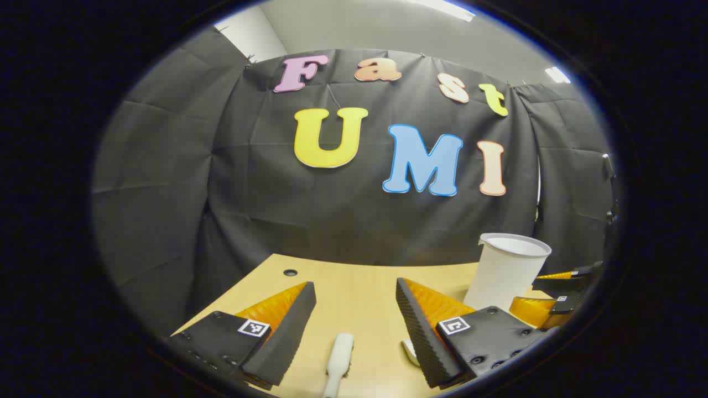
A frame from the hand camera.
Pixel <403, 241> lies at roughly 28.7 inches from the camera.
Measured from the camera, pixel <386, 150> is 28.1 inches away.
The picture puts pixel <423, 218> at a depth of 28.3 inches.
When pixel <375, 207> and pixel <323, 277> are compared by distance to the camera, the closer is pixel <323, 277>.
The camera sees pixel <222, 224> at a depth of 29.9 inches.
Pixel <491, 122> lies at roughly 26.5 inches from the camera.
